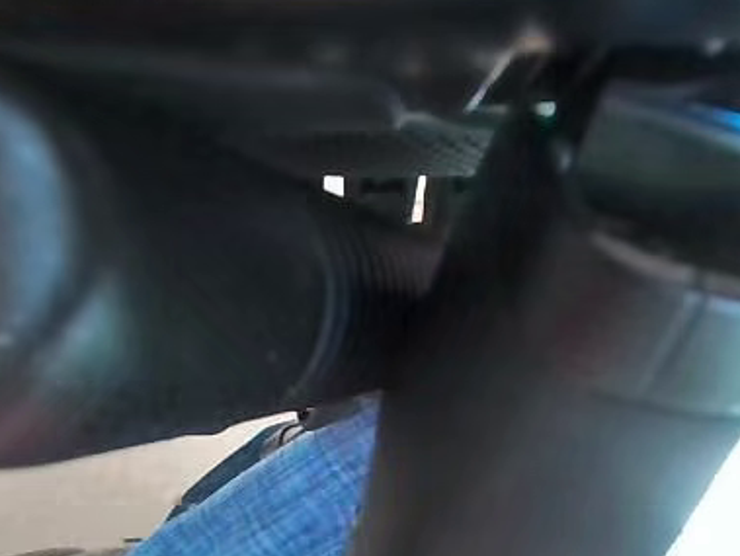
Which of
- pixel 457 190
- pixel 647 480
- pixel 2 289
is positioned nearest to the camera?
pixel 2 289

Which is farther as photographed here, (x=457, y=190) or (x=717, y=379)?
(x=457, y=190)

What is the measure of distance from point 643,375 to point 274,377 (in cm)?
3.4

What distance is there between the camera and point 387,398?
0.072m

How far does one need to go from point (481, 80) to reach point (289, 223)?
22mm

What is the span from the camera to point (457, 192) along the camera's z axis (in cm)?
10.7

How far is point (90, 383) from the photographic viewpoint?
39mm

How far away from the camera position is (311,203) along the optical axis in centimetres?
6.2

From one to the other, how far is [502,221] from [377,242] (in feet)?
0.046

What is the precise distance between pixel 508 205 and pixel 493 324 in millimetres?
12

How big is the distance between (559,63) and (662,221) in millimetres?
17

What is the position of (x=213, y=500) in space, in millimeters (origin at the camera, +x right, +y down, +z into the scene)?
(-55, 77, 194)

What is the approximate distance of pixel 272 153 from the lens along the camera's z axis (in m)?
0.069

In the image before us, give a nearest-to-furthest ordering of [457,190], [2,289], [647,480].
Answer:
[2,289]
[647,480]
[457,190]

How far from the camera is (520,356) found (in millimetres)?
58

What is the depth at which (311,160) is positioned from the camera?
79mm

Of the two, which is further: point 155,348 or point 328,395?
point 328,395

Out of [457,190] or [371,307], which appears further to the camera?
[457,190]

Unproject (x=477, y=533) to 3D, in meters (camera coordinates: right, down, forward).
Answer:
(0.012, 0.028, 0.063)

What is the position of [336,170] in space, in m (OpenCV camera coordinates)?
(-0.005, -0.015, 0.086)

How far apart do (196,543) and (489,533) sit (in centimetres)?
16.1

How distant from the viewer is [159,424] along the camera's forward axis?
0.046 metres

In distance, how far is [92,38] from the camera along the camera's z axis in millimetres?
46
